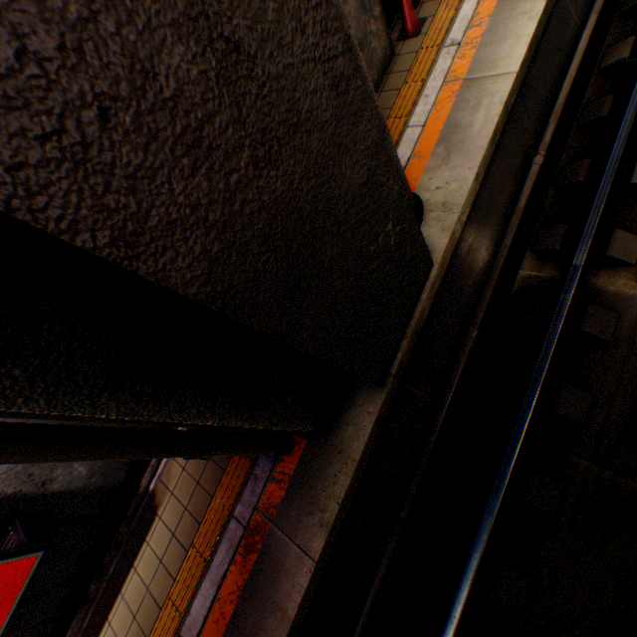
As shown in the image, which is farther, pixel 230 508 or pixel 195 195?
pixel 230 508

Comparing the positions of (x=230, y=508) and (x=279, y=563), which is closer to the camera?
(x=279, y=563)

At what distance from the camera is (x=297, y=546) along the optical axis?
10.9 feet

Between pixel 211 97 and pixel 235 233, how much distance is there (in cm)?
50

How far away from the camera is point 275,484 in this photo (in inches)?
144

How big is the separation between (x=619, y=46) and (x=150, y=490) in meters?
9.17

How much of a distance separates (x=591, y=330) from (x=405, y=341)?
216 cm

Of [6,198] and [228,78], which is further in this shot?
[228,78]

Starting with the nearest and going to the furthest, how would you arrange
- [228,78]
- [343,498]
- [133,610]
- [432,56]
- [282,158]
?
[228,78]
[282,158]
[343,498]
[133,610]
[432,56]

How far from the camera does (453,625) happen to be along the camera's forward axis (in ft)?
10.4

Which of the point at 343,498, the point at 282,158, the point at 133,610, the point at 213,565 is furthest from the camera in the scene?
the point at 133,610

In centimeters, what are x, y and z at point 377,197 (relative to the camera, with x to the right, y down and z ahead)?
(42, -86, 226)

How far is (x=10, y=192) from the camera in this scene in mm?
828

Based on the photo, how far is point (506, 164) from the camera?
14.3 feet

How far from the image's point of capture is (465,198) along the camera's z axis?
370 cm

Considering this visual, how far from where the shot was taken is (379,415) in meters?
3.46

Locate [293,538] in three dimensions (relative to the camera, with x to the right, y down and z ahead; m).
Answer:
(-0.27, 2.33, 3.36)

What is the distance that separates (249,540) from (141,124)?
13.3ft

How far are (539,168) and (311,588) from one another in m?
6.28

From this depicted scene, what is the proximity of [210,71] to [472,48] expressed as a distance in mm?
4955

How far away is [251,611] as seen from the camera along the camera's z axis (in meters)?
3.32

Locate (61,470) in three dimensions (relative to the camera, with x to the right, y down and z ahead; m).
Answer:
(-2.97, 1.75, 3.68)

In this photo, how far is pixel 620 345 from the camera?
11.7 feet
